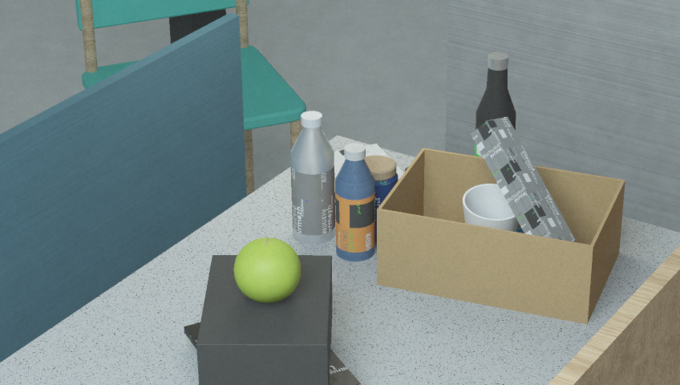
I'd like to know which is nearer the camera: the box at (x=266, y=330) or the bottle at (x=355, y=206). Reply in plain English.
The box is nearer.
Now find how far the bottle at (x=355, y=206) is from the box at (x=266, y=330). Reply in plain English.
1.2 feet or so.
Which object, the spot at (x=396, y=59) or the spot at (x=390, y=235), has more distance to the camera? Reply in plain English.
The spot at (x=396, y=59).
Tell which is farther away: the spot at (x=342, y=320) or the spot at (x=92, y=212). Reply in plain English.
That would be the spot at (x=92, y=212).
